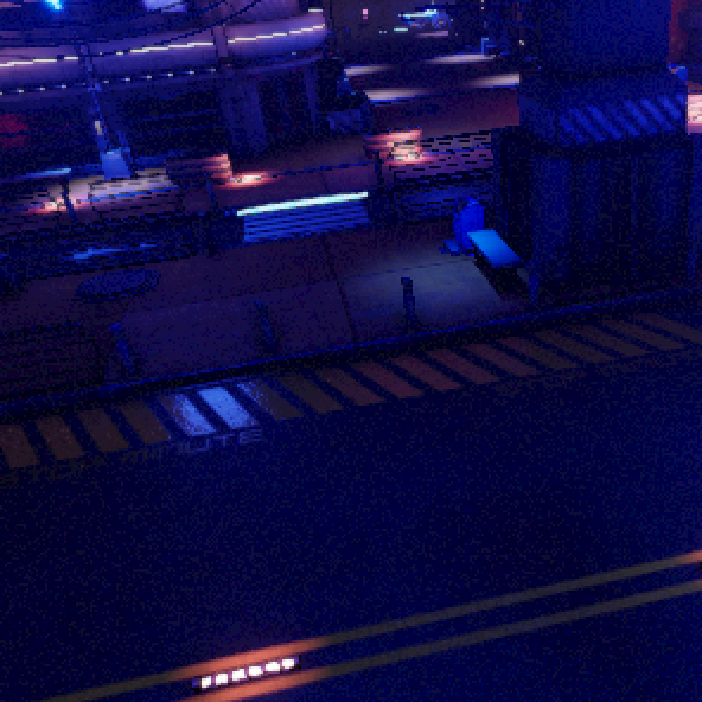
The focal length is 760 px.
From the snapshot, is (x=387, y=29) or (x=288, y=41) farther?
(x=387, y=29)

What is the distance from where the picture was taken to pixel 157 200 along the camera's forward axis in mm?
28656

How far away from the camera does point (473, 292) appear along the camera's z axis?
1729cm

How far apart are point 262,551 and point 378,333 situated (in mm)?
6625

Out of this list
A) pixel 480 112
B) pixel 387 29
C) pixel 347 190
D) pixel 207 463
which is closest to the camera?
pixel 207 463

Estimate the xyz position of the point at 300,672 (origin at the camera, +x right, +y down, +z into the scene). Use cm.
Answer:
(-56, 367, 835)

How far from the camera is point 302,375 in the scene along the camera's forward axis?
15173 millimetres

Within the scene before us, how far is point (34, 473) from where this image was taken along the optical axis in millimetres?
13328

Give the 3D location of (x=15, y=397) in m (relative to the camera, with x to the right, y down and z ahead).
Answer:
(-6.26, 1.03, 15.62)

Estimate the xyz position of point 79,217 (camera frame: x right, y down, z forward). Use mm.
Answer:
(-8737, -4156, 27823)

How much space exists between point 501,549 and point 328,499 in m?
2.87

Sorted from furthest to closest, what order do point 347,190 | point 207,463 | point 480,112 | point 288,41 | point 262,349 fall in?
point 480,112 > point 288,41 > point 347,190 > point 262,349 > point 207,463

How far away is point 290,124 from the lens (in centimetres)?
3483

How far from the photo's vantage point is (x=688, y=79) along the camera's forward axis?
127ft

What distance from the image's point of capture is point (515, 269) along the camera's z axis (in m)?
16.9

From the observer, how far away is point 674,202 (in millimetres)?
16605

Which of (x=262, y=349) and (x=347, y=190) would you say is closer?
(x=262, y=349)

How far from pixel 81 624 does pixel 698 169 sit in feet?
48.0

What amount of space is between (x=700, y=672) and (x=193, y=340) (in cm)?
1246

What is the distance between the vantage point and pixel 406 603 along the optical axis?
9.04 m

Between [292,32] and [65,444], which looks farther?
[292,32]

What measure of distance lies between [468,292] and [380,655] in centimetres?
1042

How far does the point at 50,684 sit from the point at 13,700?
0.40m
